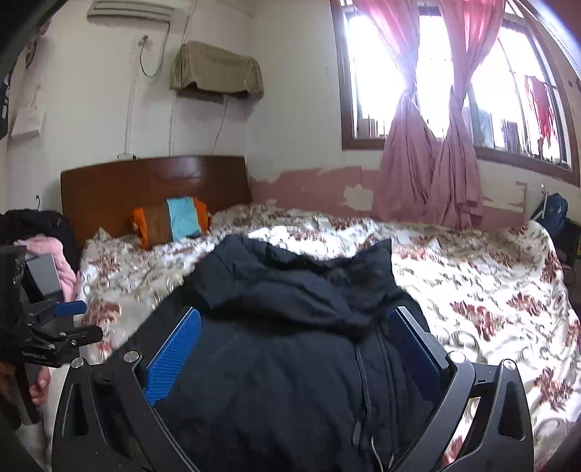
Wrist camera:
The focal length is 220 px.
Checking point [302, 282] against point [244, 189], the one with less depth is point [302, 282].
Comparing point [284, 431] with point [381, 84], the object at greater depth is point [381, 84].
Seen from the camera, point [163, 110] lies at a depth of 1.176m.
In this image, the depth of point [273, 151] is roughly 1.695m.
The z-distance from the camera to point [171, 314] is 0.408m.
The real-world distance between point [273, 151] and point [163, 110] is approximately 0.936m.
